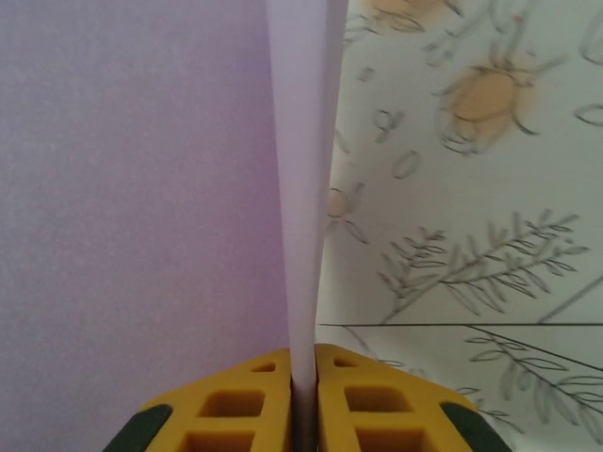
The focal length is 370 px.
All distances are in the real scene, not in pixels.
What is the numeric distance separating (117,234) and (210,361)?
0.162 ft

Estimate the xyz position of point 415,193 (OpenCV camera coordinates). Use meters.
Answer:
(0.031, -0.009, 0.097)

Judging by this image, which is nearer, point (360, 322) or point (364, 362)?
point (364, 362)

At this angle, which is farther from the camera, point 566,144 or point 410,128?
point 410,128

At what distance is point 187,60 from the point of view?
103mm

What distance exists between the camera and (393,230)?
0.103 meters

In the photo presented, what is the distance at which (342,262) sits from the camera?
0.379 ft

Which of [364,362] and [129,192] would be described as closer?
[364,362]

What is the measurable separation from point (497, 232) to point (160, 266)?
0.094 m

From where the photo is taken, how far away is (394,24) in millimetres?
94

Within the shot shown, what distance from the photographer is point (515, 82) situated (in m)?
0.079

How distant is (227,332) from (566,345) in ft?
0.290

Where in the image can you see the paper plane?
(306, 187)

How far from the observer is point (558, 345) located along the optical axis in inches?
3.17

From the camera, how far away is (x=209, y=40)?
102 mm

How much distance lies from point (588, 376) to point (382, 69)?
8.5 centimetres

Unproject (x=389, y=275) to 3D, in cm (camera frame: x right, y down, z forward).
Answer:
(2.6, 1.4, 10.5)

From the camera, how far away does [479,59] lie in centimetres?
8.2
